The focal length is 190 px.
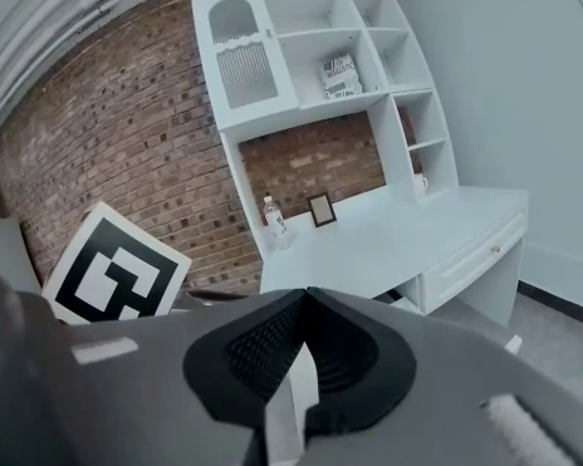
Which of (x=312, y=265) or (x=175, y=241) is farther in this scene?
(x=175, y=241)

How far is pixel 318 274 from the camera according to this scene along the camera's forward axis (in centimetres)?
53.5

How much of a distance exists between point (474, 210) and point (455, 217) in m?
0.088

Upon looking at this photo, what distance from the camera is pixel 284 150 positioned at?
34.86 inches

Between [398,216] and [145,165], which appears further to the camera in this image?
[145,165]

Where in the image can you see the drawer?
(481,253)

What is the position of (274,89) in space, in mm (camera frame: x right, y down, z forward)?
(-68, -493, 538)

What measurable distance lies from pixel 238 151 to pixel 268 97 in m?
0.318

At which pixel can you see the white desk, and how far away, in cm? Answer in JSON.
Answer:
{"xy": [402, 236], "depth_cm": 55.0}

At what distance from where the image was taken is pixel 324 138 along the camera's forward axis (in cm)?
88.5

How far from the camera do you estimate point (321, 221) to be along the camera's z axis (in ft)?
2.965

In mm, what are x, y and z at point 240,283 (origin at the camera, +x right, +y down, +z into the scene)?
(-286, 287, 1068)

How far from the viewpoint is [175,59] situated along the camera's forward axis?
26.65 inches

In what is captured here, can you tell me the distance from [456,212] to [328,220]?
1.800 feet

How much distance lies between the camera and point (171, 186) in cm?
88.5

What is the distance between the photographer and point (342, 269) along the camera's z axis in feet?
1.705

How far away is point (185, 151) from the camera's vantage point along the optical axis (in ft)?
2.763

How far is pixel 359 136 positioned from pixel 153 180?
3.759 feet
